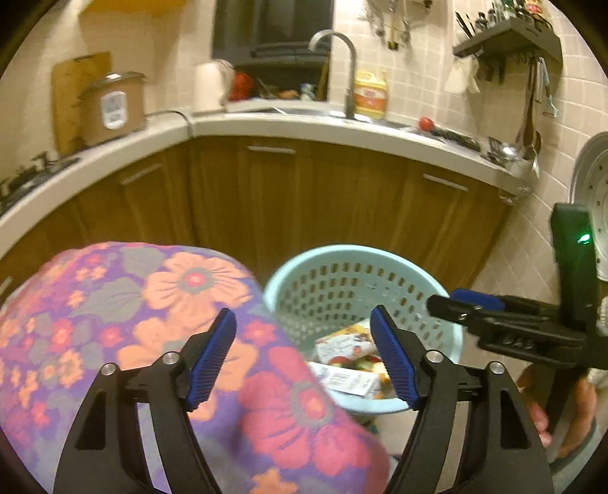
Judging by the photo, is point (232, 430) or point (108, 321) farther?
point (108, 321)

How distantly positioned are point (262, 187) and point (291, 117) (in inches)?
9.28

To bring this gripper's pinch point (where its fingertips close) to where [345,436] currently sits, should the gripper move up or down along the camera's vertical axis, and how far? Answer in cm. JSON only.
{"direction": "down", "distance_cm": 9.6}

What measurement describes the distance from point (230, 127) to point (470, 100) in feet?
3.116

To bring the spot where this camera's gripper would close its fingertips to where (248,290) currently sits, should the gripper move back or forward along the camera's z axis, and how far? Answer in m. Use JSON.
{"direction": "forward", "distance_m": 0.098}

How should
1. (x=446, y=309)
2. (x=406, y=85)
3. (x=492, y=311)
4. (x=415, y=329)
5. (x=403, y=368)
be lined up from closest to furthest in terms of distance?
(x=403, y=368)
(x=492, y=311)
(x=446, y=309)
(x=415, y=329)
(x=406, y=85)

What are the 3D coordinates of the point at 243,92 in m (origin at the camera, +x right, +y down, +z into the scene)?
(-0.330, -0.860, 1.020)

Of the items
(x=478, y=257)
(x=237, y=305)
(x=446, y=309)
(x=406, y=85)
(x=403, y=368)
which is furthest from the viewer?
(x=406, y=85)

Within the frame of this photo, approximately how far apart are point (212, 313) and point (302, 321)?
0.794 ft

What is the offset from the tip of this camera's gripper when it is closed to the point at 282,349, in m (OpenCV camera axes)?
(-0.018, 0.044, 0.048)

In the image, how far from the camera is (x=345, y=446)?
0.390 feet

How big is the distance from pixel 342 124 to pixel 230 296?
52.4 cm

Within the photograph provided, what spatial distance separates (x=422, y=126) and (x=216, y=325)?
1101 mm

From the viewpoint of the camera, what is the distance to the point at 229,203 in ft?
2.534

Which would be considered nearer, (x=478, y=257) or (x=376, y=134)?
(x=376, y=134)

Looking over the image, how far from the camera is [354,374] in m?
0.318

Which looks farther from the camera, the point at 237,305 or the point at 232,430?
the point at 237,305

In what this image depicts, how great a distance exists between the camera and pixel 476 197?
0.527m

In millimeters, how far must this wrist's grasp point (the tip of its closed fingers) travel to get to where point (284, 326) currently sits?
231

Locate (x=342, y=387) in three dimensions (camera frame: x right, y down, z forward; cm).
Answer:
(5.5, 19.5, 29.4)

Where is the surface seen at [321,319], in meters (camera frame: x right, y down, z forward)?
(0.035, 0.133, 0.448)

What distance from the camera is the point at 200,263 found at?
0.248 m

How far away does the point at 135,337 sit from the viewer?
164 millimetres

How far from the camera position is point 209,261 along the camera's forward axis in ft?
0.837

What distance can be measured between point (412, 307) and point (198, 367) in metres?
0.372

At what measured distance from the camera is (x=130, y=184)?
0.452 m

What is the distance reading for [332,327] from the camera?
18.34 inches
